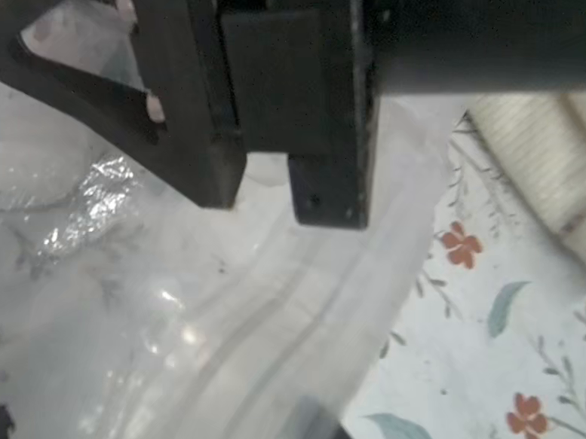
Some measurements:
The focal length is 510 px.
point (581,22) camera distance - 0.084m
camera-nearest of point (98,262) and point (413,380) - point (98,262)
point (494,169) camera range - 0.239m
